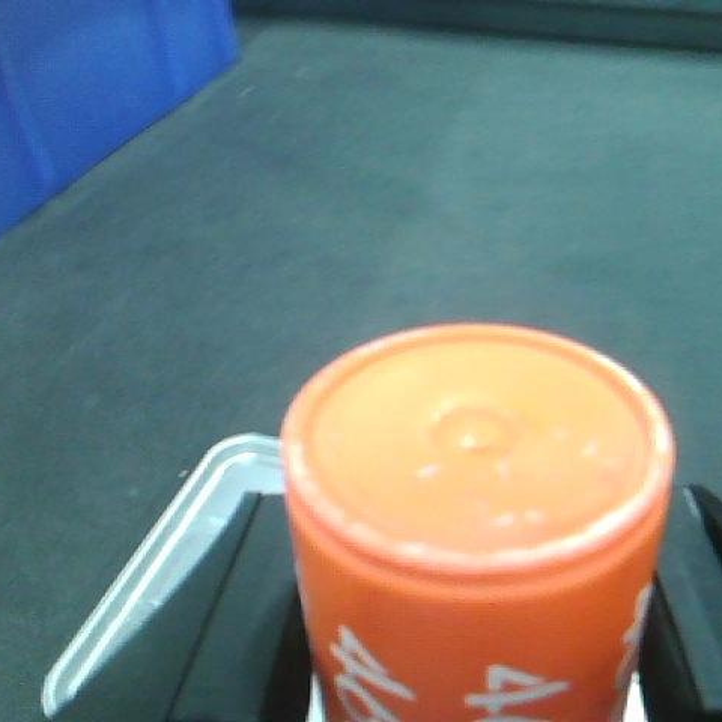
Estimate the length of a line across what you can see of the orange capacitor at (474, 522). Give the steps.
Physical size ≈ 3.6 cm
Opposite edges: (291, 522), (665, 522)
Size in the image = 665 - 291 = 374 px
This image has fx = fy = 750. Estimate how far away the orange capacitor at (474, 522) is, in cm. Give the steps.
Depth = focal length × physical size / size in the image = 750 × 3.6 / 374 = 7.2 cm
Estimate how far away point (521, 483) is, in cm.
7.4
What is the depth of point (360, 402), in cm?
8.4
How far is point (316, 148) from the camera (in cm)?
65.6
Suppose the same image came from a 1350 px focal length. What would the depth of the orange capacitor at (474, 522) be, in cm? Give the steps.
Depth = focal length × physical size / size in the image = 1350 × 3.6 / 374 = 13.0 cm
